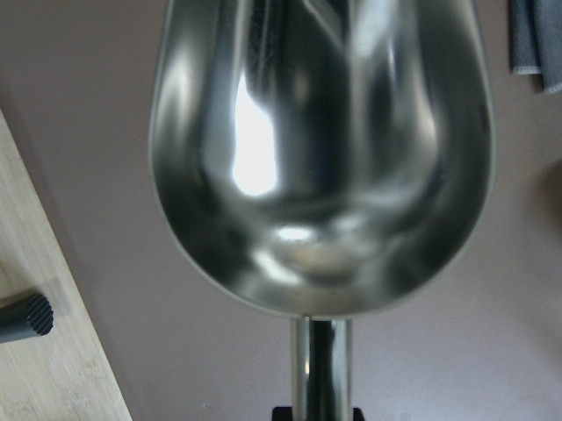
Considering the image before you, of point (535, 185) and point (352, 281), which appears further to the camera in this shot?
point (535, 185)

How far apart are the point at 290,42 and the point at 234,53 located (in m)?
0.018

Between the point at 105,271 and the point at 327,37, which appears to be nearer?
the point at 327,37

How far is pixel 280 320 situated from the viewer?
0.362 m

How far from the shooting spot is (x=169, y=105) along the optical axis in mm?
131

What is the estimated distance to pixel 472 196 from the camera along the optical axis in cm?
12.4

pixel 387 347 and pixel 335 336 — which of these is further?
pixel 387 347

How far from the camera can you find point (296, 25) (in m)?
0.131

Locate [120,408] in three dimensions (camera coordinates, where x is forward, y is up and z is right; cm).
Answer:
(34.7, -17.1, -13.8)

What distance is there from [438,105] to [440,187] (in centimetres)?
2.7

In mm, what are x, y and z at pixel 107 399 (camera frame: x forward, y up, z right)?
(340, -160, -147)

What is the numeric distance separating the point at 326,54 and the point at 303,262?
6.9 cm

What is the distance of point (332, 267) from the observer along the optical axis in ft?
0.375

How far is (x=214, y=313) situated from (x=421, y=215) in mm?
268

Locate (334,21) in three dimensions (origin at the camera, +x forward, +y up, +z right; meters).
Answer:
(0.133, 0.062, 0.017)

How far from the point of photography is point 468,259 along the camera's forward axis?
372 millimetres

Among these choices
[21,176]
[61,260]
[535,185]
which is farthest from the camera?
[535,185]

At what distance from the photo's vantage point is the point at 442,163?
4.85 inches

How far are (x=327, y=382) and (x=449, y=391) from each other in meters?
0.355

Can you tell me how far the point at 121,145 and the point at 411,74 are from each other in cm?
24.7

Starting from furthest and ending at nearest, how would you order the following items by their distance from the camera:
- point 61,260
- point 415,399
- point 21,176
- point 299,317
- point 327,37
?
point 415,399, point 61,260, point 21,176, point 327,37, point 299,317

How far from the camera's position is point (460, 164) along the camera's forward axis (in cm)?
12.4

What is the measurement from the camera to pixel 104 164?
31.4 centimetres
